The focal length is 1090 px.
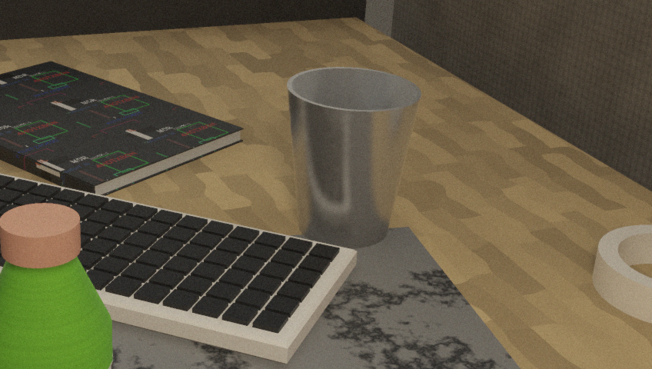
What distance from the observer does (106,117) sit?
918 millimetres

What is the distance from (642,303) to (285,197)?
276mm

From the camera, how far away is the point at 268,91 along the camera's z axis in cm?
104.0

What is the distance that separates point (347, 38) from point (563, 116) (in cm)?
27.8

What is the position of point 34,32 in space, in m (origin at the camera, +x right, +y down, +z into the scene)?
(-0.307, -0.160, 1.146)

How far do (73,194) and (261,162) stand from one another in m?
0.173

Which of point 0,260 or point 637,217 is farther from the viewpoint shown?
point 637,217

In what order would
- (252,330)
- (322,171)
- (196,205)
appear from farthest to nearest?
(196,205)
(322,171)
(252,330)

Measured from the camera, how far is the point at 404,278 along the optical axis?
0.718m

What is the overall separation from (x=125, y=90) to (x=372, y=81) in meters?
0.297

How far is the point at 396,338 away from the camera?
0.649 m

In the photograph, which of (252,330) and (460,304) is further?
(460,304)

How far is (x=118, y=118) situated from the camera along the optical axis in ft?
3.013

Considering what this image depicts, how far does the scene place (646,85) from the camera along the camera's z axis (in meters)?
0.959

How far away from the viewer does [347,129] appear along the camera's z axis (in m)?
0.703

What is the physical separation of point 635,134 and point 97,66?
519 millimetres

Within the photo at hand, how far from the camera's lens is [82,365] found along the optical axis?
422mm

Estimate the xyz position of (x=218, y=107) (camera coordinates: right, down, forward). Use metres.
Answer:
(-0.098, -0.071, 0.993)

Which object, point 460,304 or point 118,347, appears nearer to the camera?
point 118,347

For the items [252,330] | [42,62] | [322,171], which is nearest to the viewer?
[252,330]

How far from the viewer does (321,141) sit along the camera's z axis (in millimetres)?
714

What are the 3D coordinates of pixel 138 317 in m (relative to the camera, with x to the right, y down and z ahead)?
(-0.110, 0.078, 0.636)

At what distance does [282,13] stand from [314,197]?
565 millimetres
